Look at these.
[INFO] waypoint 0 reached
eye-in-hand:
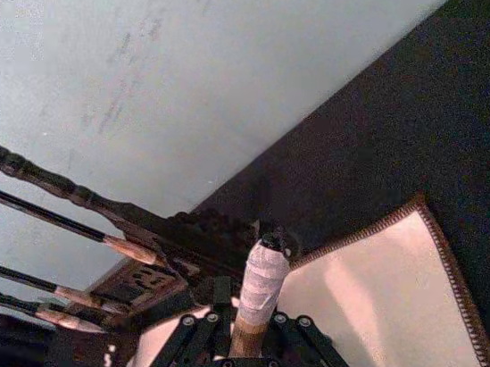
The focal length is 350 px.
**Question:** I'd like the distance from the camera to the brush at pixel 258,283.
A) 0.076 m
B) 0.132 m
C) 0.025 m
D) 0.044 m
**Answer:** B)

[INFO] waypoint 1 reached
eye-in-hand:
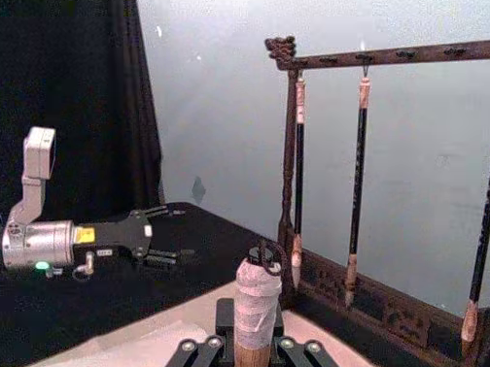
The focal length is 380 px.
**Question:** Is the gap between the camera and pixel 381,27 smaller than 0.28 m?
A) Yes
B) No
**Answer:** B)

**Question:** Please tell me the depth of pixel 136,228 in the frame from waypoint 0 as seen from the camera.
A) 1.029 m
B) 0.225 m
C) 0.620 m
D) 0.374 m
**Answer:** B)

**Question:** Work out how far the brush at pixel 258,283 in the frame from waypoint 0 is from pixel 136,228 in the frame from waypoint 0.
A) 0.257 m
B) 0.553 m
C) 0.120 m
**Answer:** C)

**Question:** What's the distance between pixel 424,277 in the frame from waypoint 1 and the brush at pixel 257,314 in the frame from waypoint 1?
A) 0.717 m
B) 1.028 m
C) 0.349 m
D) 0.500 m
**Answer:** D)

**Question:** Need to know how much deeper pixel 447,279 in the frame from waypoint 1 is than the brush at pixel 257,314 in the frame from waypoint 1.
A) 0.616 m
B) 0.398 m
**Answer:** B)

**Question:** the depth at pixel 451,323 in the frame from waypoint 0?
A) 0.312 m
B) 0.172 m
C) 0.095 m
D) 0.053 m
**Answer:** B)

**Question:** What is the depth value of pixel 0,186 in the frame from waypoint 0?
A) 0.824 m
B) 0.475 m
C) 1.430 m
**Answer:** B)

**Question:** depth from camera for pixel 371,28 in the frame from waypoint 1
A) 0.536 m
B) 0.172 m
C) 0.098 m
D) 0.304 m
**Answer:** A)

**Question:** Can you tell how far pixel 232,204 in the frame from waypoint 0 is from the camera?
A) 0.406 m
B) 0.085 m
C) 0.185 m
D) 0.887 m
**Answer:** A)

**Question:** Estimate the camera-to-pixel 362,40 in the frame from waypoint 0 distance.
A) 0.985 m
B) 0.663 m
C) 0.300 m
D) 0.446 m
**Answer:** C)

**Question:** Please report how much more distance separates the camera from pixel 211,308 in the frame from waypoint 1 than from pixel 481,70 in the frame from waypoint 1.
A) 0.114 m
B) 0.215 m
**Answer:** A)

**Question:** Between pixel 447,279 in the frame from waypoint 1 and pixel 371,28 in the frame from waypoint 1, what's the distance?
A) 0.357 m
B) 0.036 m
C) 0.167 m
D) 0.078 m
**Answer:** A)

